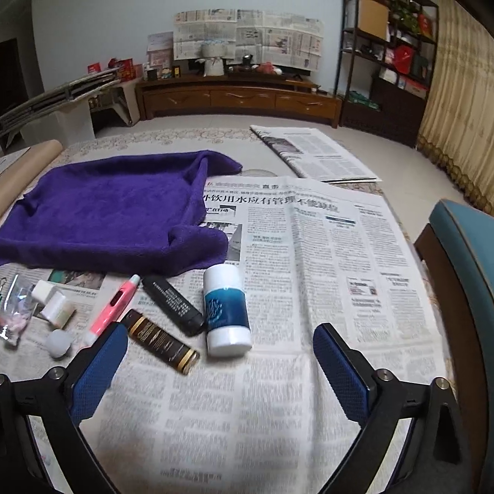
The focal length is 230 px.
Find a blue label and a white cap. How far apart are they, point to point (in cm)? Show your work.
Blue label: at (225, 304), depth ~ 18.4 cm
White cap: at (220, 275), depth ~ 20.2 cm
Difference across the image ~ 2.2 cm
Depth difference = 20.2 - 18.4 = 1.8 cm
Straight-line distance = sqrt(difference across the image**2 + depth difference**2) = sqrt(2.2**2 + 1.8**2) = 2.8 cm
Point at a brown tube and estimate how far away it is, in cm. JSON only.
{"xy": [178, 355], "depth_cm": 18.1}
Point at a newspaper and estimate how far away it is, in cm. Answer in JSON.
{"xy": [314, 155], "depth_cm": 41.8}
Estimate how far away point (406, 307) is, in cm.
20.6
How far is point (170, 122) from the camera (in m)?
1.74
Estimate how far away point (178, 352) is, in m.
0.18
